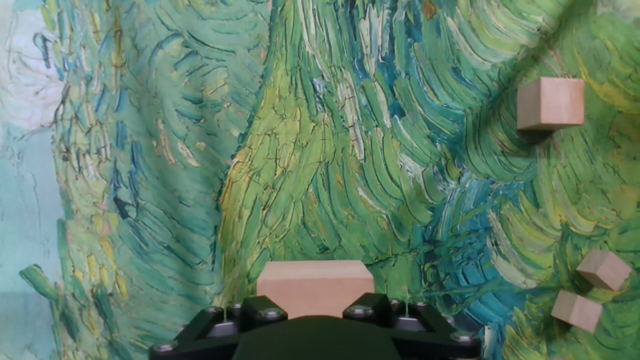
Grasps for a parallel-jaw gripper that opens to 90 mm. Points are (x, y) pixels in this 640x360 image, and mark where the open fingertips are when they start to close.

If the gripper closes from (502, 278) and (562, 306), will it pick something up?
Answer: No

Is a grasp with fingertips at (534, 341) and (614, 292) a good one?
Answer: No

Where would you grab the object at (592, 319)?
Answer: [[551, 265], [590, 352]]

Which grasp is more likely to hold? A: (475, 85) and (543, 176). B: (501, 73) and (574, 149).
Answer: B

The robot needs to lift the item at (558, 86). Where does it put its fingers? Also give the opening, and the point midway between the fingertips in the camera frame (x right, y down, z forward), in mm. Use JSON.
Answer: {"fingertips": [[539, 143], [549, 73]], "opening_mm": 52, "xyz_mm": [157, -48, 323]}

